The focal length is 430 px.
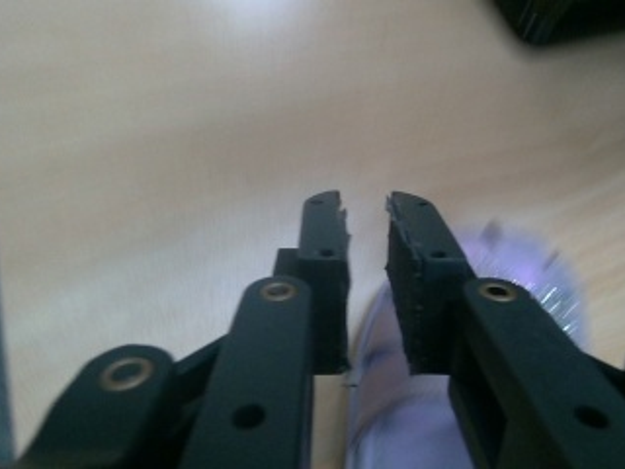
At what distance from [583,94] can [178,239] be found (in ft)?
0.710

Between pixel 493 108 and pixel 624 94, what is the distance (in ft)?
0.271

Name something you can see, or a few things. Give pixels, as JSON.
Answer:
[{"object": "lilac sandal", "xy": [528, 284]}]

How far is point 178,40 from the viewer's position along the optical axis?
0.200 meters

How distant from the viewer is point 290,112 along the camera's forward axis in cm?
19.2

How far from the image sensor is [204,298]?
15.7 cm

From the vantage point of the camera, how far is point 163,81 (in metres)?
0.191

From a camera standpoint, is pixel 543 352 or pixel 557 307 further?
pixel 557 307

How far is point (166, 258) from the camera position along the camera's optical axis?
161 mm

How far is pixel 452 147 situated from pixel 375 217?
54mm

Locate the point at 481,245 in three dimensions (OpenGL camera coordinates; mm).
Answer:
(72, -5, -175)

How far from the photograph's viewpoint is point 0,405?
0.454 feet

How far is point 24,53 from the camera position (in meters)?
0.188

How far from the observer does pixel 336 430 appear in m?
0.144

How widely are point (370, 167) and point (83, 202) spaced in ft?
0.380

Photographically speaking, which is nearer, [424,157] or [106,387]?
[106,387]

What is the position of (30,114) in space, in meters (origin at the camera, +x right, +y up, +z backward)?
(-0.114, 0.049, -0.178)

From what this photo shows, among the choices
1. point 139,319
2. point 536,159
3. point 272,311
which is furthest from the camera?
point 536,159
